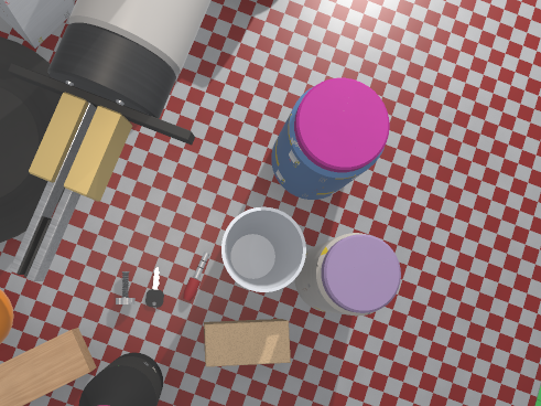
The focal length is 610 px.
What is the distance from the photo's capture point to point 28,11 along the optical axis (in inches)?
23.22

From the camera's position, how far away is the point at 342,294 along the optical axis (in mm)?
512

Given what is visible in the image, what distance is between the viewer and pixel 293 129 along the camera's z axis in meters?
0.537

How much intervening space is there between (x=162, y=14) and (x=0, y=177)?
14.10 inches

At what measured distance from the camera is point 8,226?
0.606m

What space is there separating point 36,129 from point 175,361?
28.3 centimetres

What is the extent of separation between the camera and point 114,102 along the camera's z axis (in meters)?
0.370

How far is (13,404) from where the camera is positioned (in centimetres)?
56.3

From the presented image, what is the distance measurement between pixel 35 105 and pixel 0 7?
10.1 cm

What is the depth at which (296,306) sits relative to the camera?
2.125 ft

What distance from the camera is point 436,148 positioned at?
0.693 meters

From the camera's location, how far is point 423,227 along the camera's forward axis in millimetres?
678

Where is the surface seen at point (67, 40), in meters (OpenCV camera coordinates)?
(-0.118, -0.095, 0.353)

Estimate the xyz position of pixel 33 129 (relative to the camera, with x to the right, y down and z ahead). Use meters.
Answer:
(-0.250, -0.077, 0.637)

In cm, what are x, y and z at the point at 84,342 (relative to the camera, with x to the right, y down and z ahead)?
(-18.9, 14.2, 61.1)
